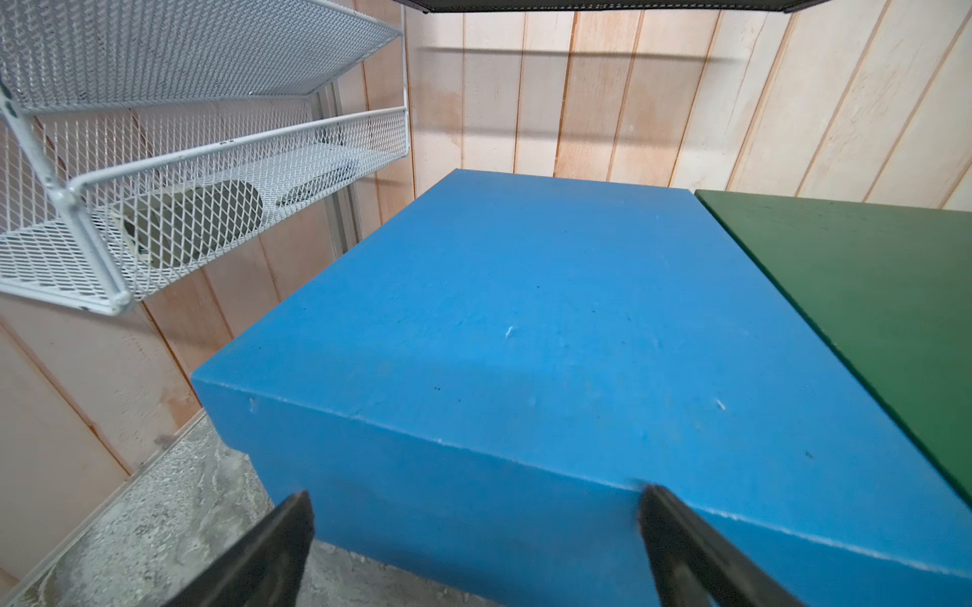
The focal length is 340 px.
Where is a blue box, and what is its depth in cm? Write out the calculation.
Location: (548, 348)
Edges: (195, 388), (862, 388)
Size in the image = 862 - 195 = 667 px
True size: about 25.0 cm
Depth = focal length * true size / size in the image = 340 * 25.0 / 667 = 12.7 cm
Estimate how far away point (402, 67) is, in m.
0.398
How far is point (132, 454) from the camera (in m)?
0.267
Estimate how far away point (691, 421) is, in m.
0.113
